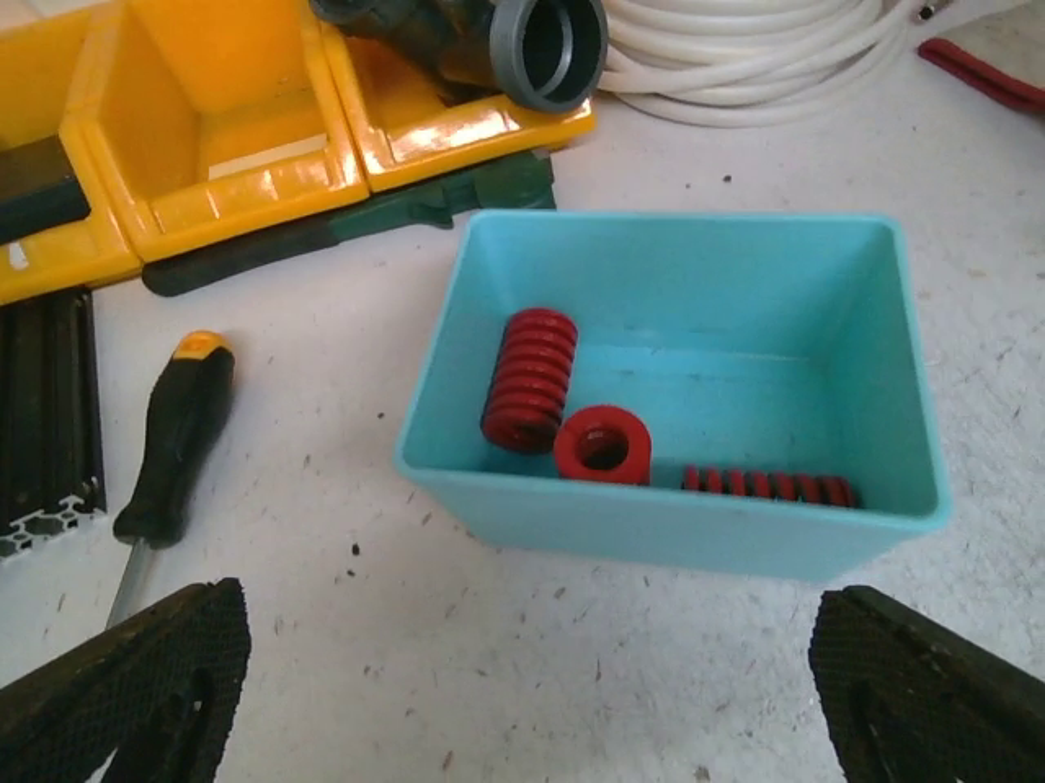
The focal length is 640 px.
Input: Depth-wise, the screwdriver or the teal bin: which comes first?
(A) the teal bin
(B) the screwdriver
Output: A
Input: Please estimate how far the teal bin at (653, 522) lies from the screwdriver at (172, 441).
(A) 45 centimeters
(B) 20 centimeters
(C) 30 centimeters
(D) 13 centimeters
Output: B
Input: How broad is the teal bin?
(A) 26 centimeters
(B) 14 centimeters
Output: B
